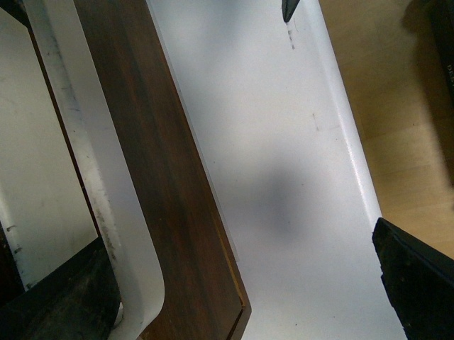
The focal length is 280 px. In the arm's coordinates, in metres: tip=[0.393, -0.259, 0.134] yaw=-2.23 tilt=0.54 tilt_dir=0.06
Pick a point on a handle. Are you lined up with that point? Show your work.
Handle: at (107, 183)
Going straight down, the gripper lands at: (299, 176)
Offset right in the picture ~ -0.036 m
Offset up in the picture ~ 0.016 m, after correcting for the viewing angle (in raw pixels, the point is below the landing spot)
Picture right, in the arm's axes = (cos(yaw), sin(yaw)) = (cos(-2.23), sin(-2.23)) = (-0.612, -0.790)
Picture up, in the arm's axes = (-sin(yaw), cos(yaw)) = (0.790, -0.612)
Move = offset right * picture right + offset up * picture up = -0.036 * (-0.612, -0.790) + 0.016 * (0.790, -0.612) = (0.035, 0.019) m
Target = tip + move = (0.393, -0.259) + (0.035, 0.019) = (0.428, -0.240) m
Distance to move = sqrt(0.035**2 + 0.019**2) = 0.040 m
Lined up (within 0.02 m)? 0.040 >= 0.02, so no
